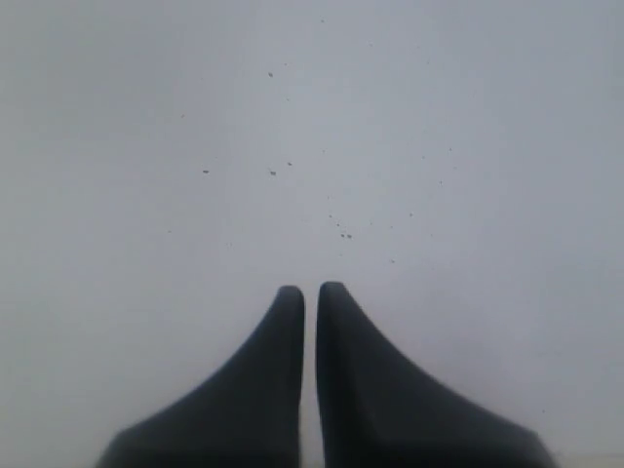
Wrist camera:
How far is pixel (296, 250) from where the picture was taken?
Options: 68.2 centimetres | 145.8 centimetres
68.2 centimetres

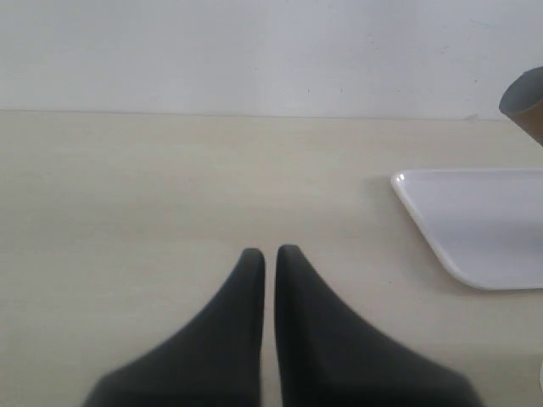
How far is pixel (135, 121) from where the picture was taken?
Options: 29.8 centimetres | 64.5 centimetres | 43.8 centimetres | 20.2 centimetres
64.5 centimetres

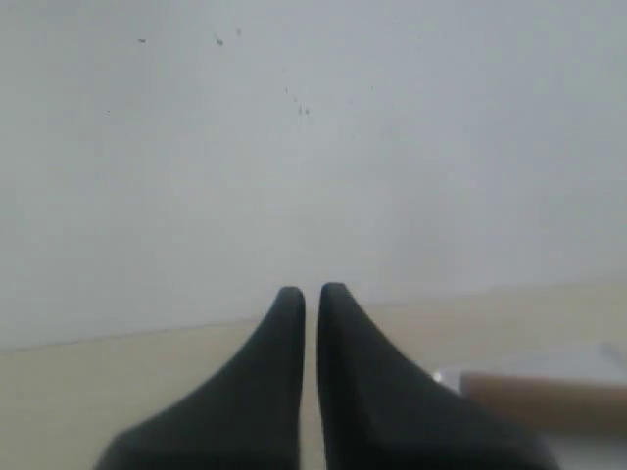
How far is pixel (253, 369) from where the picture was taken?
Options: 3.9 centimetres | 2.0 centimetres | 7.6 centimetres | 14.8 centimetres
7.6 centimetres

